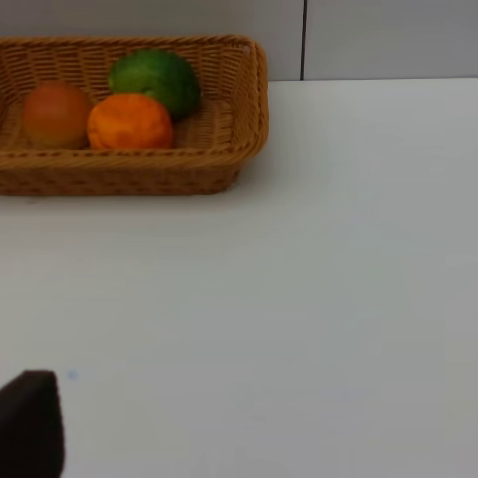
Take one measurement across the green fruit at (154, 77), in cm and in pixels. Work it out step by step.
Physical size ≈ 8.8 cm
Edges: (116, 60), (199, 97)
Size in pixels = √((199 - 116)² + (97 - 60)²) = 91 px
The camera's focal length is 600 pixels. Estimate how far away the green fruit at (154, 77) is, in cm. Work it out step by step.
Depth = focal length × physical size / size in pixels = 600 × 8.8 / 91 = 58.0 cm
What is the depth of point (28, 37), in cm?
62.3
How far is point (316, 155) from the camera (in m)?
0.602
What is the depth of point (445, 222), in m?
0.540
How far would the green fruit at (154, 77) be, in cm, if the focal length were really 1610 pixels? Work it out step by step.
Depth = focal length × physical size / size in pixels = 1610 × 8.8 / 91 = 155.7 cm
